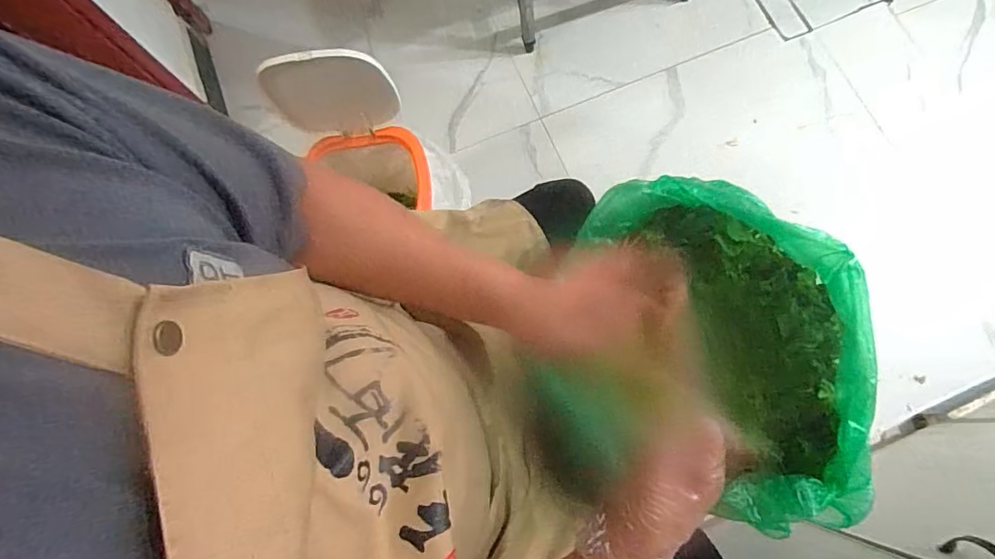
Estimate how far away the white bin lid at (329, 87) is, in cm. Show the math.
Opposite edges: (263, 94), (397, 90)
Actual size: about 22.7 cm
Size in pixels = sqrt((397 - 263)^2 + (94 - 90)^2) = 134 px
Focal length: about 500 px
Distance from the camera = focal length * actual size / size in pixels = 500 * 22.7 / 134 = 84.7 cm
